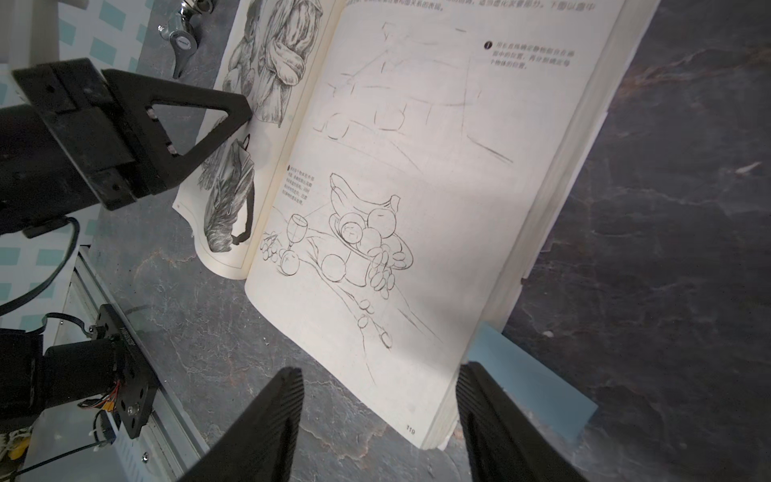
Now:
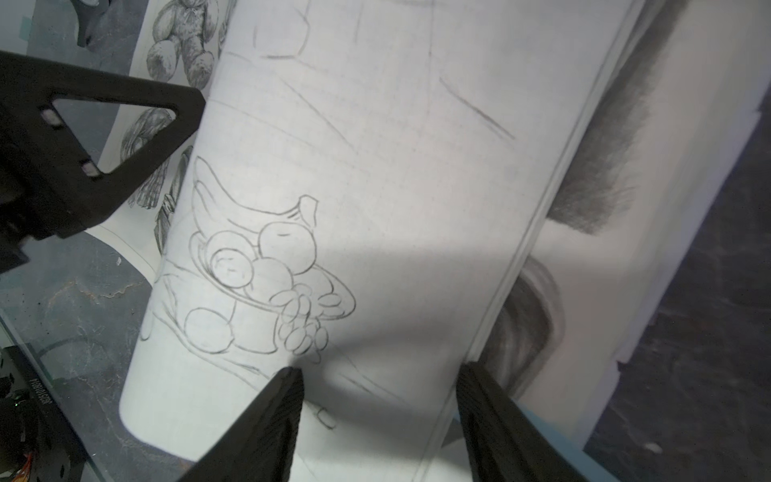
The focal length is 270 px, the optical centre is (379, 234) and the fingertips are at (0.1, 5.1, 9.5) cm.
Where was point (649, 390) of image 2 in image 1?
[546, 295]
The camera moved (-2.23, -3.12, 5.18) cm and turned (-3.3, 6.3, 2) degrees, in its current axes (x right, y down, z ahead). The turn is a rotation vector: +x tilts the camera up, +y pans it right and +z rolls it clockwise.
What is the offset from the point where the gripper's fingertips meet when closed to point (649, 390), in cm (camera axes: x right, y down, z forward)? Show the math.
In image 1: (546, 295)
Lens distortion: small
Corrected for the turn = (546, 295) rotated by (3.3, -6.3, -2) degrees = (508, 271)
Shift in x = 508 - 649 = -141 px
Pixels from centre = 508 - 379 = 129 px
Depth = (focal length * move right - pixels from centre * move ahead) / shift = (270 * (-2.23) - 129 * 5.18) / (-141) = (-602.1 - 668.22) / (-141) = -1270.32 / (-141) = 9.0 cm
Right of the camera: about 9.0 cm
Down from the camera: about 4.9 cm
From the fingertips = (right, down, depth) - fingertips = (9.0, 4.9, 9.0) - (0.1, 5.1, 9.5) = (8.9, -0.2, -0.5) cm
Between the fingers? no
